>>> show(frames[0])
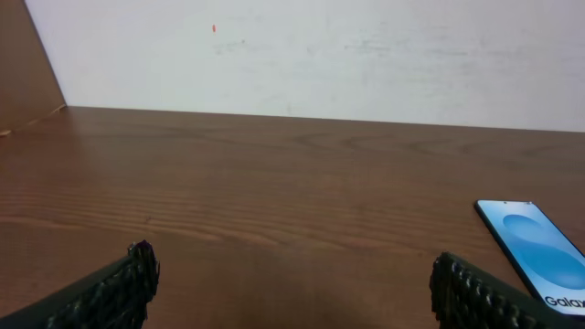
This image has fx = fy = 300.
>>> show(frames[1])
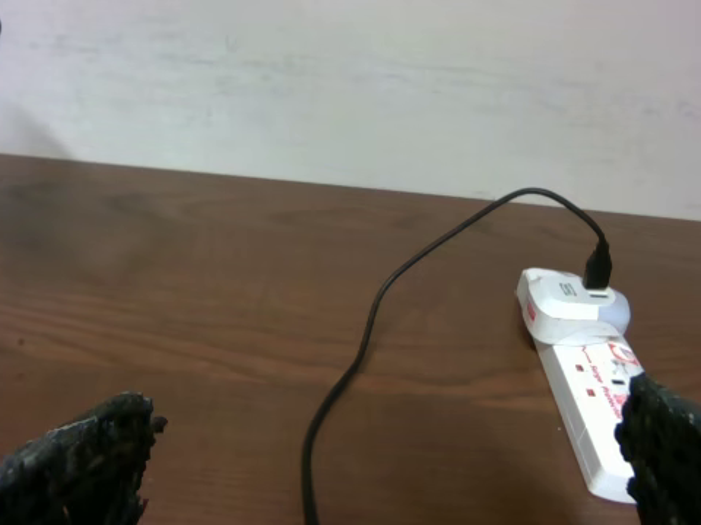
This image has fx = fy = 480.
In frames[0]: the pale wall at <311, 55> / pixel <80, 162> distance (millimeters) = 426
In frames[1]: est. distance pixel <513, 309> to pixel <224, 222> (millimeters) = 313
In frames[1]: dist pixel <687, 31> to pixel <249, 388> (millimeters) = 582
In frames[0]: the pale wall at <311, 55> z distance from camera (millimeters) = 554
